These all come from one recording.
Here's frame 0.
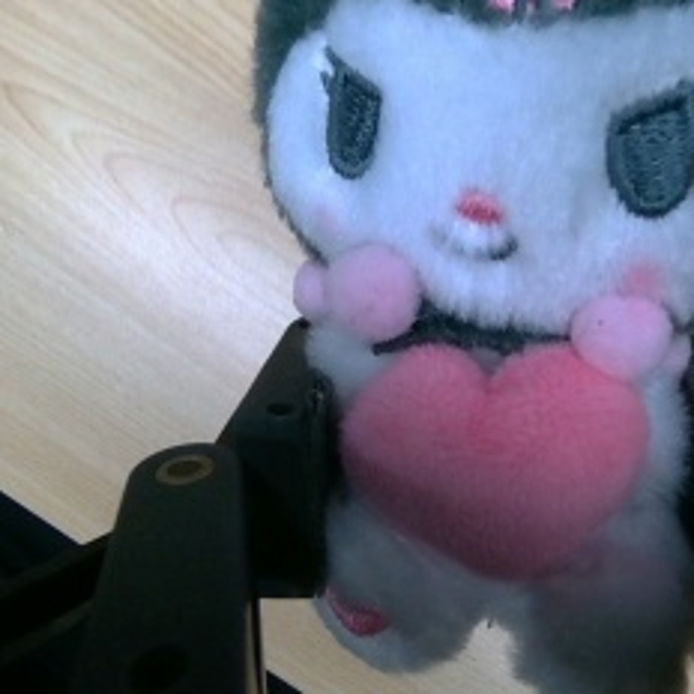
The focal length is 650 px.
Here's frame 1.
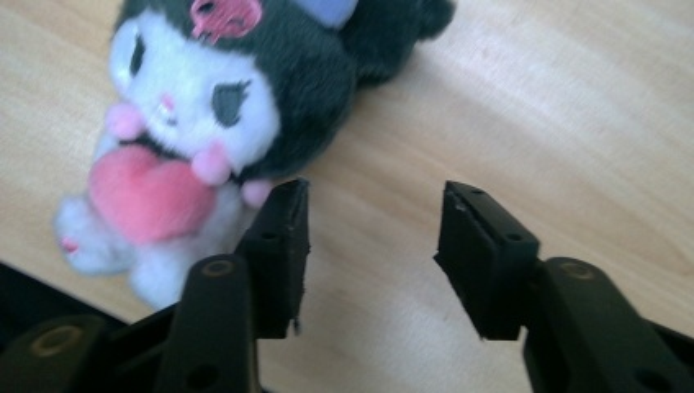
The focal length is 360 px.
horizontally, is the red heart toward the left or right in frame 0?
right
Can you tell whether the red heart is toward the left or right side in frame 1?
left
